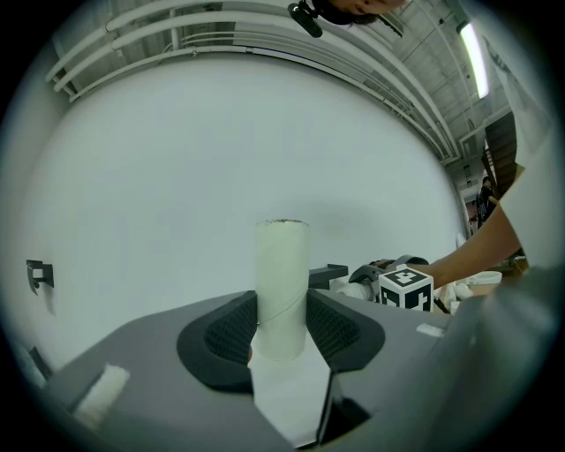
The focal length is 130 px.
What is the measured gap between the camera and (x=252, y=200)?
0.340m

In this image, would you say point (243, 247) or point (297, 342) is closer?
point (297, 342)

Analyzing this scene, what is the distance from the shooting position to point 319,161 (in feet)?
1.416

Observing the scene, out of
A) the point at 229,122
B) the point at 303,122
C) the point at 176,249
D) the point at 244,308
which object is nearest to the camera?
the point at 244,308

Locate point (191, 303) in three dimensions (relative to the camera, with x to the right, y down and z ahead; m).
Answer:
(-0.219, 0.187, 0.254)

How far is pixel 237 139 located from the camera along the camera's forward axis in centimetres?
36.2

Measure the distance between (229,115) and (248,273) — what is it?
52.3 centimetres

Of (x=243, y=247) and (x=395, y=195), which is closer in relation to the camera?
(x=243, y=247)

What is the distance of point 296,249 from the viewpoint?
105 mm

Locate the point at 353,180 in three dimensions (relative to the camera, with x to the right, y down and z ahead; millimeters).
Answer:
(272, -172, 466)

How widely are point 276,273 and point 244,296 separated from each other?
3.2 cm

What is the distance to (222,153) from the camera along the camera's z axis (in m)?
0.340

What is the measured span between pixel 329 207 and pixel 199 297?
442 millimetres

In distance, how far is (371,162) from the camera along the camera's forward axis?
0.535m

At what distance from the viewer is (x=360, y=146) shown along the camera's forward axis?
53.7 centimetres

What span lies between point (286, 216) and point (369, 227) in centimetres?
32.8

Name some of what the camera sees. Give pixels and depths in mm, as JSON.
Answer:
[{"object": "bare cardboard tube", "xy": [282, 283], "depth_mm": 100}]

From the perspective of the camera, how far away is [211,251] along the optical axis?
29.1 cm
